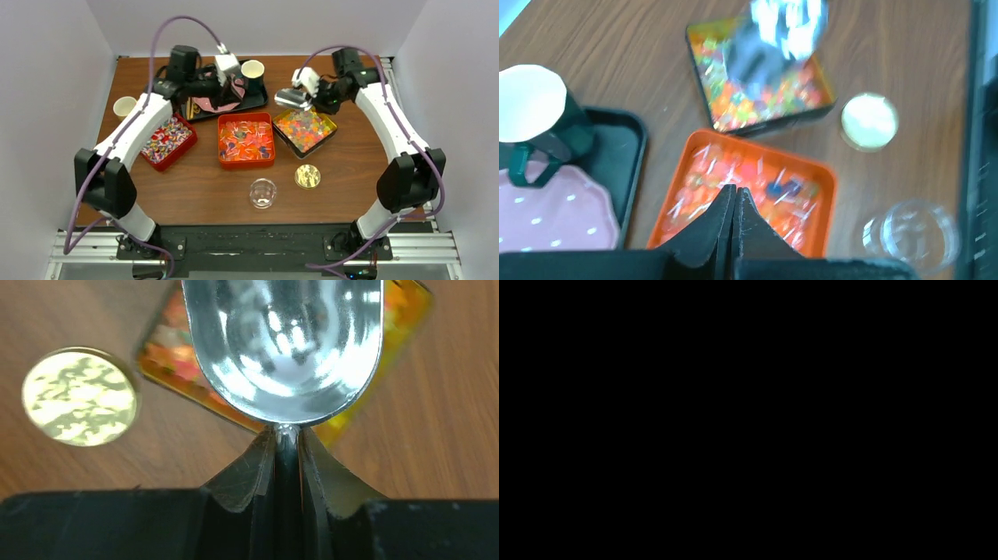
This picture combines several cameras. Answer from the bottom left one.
**Question:** What does the gold lid at column 80, row 395 measure across?
[A] 8.3 cm [B] 11.9 cm
**Answer:** A

**Question:** Calculate the distance from the empty metal scoop at column 280, row 295 to the gold lid at column 80, row 395.
[A] 24.0 cm [B] 14.7 cm
**Answer:** A

**Question:** Could you estimate how far the gold lid at column 80, row 395 is from the camera?
[A] 16.8 cm [B] 28.1 cm
**Answer:** B

**Question:** what depth is the empty metal scoop at column 280, row 295 at
[A] 11.3 cm [B] 6.0 cm
**Answer:** A

